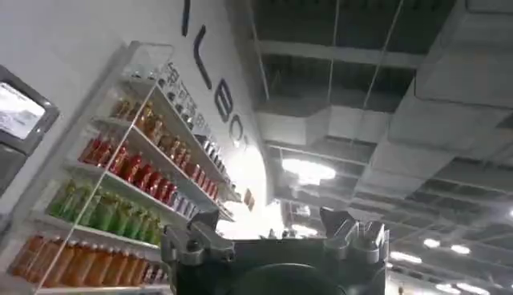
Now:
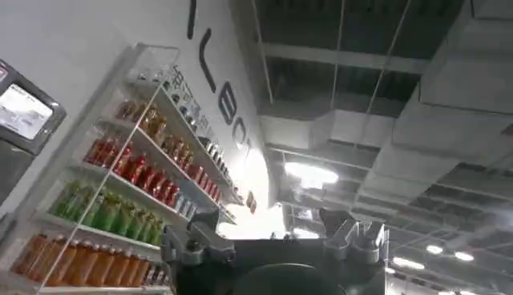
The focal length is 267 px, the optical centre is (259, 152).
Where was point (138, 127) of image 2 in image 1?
[134, 126]
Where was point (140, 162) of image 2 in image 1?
[136, 161]
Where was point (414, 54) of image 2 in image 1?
[409, 49]
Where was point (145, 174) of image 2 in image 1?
[142, 173]
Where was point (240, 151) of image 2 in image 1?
[237, 149]
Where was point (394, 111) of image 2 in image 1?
[390, 107]
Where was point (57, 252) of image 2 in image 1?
[54, 253]
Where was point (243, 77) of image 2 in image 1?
[239, 74]
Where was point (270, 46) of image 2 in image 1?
[266, 43]
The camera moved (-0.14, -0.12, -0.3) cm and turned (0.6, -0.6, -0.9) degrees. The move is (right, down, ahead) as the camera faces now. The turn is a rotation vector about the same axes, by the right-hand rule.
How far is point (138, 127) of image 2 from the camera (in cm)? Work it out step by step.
In image 1: (134, 126)
Lens distortion: small
With the camera's turn undone = (134, 126) rotated by (-0.6, 0.6, 0.9) degrees = (138, 127)
Parallax in x = 138 - 138 = 0 px, too small to triangulate
Depth ≈ 157.1 cm
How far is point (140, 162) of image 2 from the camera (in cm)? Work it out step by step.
In image 1: (136, 161)
Lens distortion: small
With the camera's turn undone = (136, 161) rotated by (-0.6, 0.6, 0.9) degrees = (139, 162)
Parallax in x = 139 - 140 = -1 px, too small to triangulate
Depth ≈ 183.2 cm
